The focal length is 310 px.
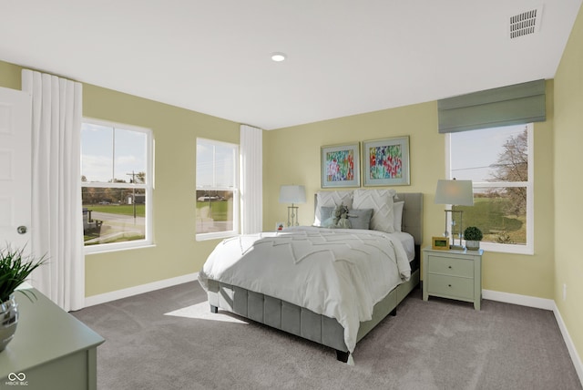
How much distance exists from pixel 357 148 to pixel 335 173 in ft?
1.72

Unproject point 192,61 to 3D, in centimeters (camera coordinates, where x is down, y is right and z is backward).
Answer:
(-127, -94, -296)

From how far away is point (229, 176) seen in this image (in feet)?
17.4

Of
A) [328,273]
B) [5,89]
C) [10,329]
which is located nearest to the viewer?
[10,329]

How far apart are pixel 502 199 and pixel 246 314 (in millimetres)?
3233

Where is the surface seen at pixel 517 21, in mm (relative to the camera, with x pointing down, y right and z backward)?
(-1272, 1659, -2289)

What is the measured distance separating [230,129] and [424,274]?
3.59m

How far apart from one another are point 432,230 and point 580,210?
78.7 inches

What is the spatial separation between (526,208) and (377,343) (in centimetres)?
245

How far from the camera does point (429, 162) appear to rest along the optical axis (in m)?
4.16

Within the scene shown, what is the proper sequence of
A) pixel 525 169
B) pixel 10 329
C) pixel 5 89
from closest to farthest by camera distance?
pixel 10 329 → pixel 5 89 → pixel 525 169

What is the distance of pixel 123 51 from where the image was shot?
9.07 feet

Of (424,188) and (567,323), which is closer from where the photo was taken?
(567,323)

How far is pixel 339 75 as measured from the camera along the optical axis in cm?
329

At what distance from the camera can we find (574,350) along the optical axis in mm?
2299

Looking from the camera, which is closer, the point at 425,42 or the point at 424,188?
the point at 425,42

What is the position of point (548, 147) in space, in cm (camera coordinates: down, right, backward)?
(-52, 277, -336)

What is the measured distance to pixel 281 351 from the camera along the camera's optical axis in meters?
2.47

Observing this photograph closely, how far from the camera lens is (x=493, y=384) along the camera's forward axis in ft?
6.66

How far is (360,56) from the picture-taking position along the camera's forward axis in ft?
9.39

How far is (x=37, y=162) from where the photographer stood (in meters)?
3.11

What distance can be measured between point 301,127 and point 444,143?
2.34 m

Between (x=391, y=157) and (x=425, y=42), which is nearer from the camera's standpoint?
(x=425, y=42)
